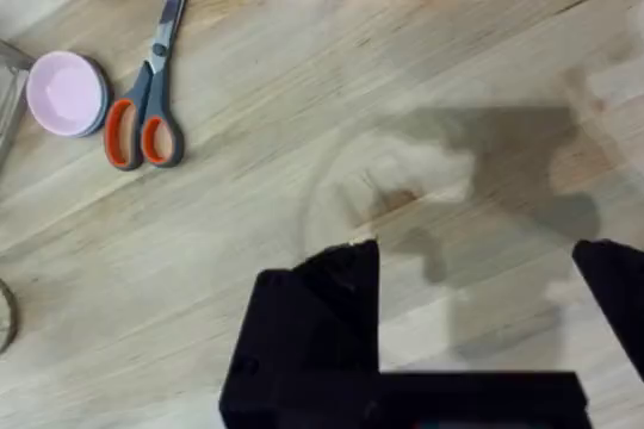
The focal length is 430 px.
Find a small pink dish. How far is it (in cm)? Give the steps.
Position in the image: (68, 92)
Edge pixels: (26, 80), (108, 107)
Apparent span = sqrt((108 - 26)^2 + (107 - 80)^2) = 86 px
Real span: about 8.6 cm
Depth = focal length * real span / apparent span = 430 * 8.6 / 86 = 43.0 cm
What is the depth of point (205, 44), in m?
0.408
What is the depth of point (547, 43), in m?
0.363
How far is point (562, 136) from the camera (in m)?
0.369
